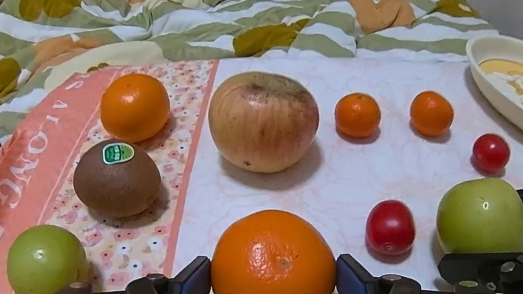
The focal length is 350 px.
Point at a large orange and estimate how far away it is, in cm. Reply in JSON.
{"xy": [273, 272], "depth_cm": 12.8}
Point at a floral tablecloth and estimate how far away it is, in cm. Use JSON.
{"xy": [369, 176], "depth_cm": 24.1}
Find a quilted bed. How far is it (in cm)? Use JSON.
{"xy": [200, 12], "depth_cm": 81.8}
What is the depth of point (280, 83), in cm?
22.1
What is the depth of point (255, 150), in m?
0.211
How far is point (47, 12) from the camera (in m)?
0.794
